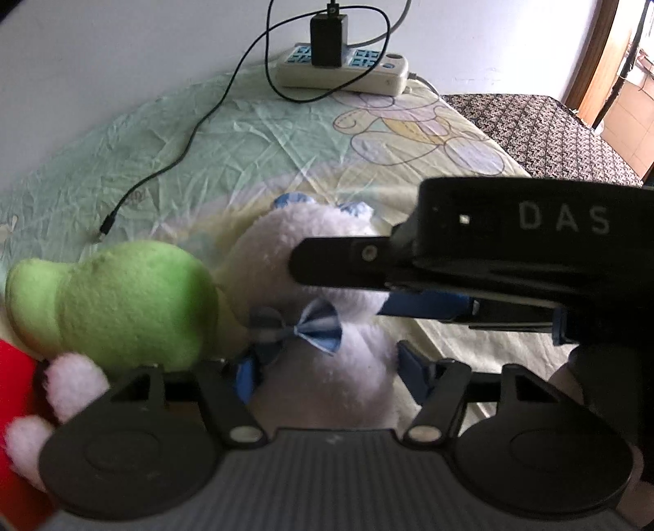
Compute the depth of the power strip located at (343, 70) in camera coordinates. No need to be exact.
I'd say 30 centimeters.

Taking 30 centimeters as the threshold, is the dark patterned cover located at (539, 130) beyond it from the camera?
yes

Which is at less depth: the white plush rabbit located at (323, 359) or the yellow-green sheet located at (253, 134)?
The white plush rabbit is the nearer one.

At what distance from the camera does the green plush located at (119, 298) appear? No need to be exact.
Depth: 10 centimeters.

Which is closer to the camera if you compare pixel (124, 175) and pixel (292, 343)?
Pixel (292, 343) is nearer the lens.

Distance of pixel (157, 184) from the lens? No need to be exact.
It's about 24 centimeters away.

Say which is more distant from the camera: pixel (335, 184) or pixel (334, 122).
My answer is pixel (334, 122).

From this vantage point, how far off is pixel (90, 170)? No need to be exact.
Approximately 26 centimeters.

